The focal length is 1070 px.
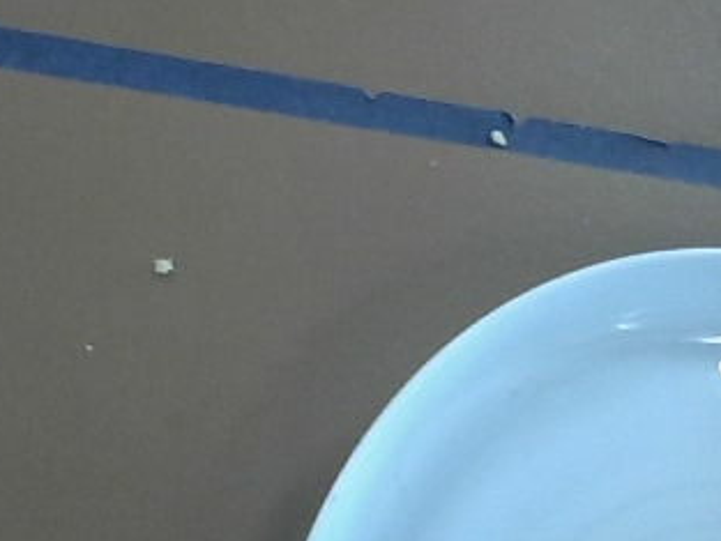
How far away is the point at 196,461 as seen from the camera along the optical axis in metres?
0.192

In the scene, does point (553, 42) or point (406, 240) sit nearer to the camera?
point (406, 240)

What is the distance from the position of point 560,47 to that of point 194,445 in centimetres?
12.0

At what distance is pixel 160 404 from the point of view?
194 millimetres

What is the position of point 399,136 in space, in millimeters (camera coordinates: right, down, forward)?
(8, -28, 224)

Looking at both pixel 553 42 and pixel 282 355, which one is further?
pixel 553 42

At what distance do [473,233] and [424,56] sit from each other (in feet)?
0.137

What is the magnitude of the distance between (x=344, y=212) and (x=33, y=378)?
0.222ft

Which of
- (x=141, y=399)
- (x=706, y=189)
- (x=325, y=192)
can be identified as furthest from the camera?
(x=706, y=189)

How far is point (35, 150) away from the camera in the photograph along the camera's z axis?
8.04 inches

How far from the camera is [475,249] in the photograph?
219 mm

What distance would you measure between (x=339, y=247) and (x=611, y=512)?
7.0 cm

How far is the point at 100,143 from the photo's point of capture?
8.19 inches

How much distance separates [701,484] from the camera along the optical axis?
0.677 ft

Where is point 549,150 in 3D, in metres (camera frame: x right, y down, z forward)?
(0.040, -0.026, 0.231)

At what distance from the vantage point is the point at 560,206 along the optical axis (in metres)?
0.227

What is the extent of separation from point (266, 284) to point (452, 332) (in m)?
0.038

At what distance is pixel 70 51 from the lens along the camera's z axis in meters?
0.213

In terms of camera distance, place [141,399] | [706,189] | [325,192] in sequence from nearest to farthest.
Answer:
[141,399] < [325,192] < [706,189]

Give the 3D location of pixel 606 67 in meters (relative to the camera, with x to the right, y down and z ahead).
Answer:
(0.055, -0.046, 0.241)

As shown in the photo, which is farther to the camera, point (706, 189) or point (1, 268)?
point (706, 189)

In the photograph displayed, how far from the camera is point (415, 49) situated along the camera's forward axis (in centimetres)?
23.2

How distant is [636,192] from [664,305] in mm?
33
